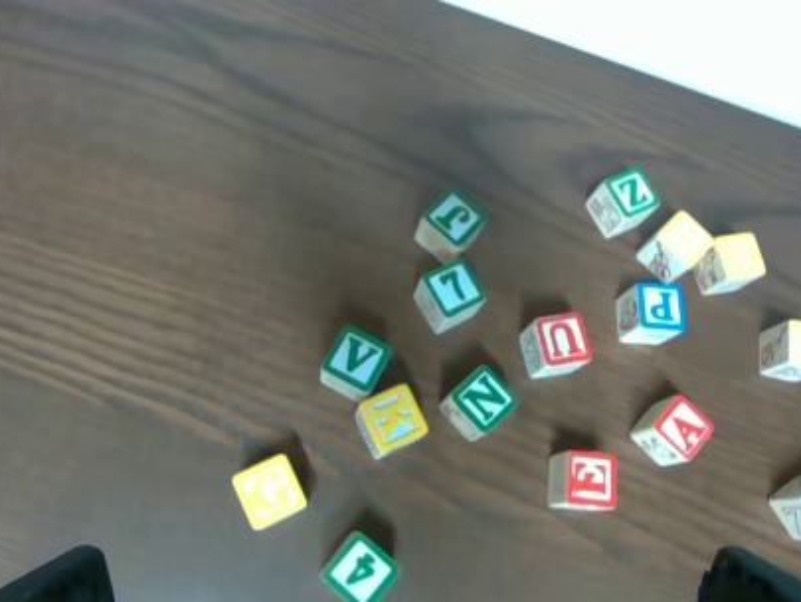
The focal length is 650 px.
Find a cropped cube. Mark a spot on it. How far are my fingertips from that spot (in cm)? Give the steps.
Where the fingertips would meet: pixel (395, 585), depth ≈ 9.5 cm
Cropped cube: pixel (681, 244), depth ≈ 40.9 cm
Ahead = object depth - fingertip depth = 40.9 - 9.5 = 31.4 cm
Right of the fingertips ≈ 17.9 cm
Down from the fingertips ≈ -10.6 cm
Total distance = sqrt(ahead^2 + right^2 + down^2) = sqrt(31.4^2 + 17.9^2 + (-10.6)^2) = 37.7 cm
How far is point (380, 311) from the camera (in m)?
0.398
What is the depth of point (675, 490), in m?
0.396
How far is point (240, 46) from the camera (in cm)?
43.5
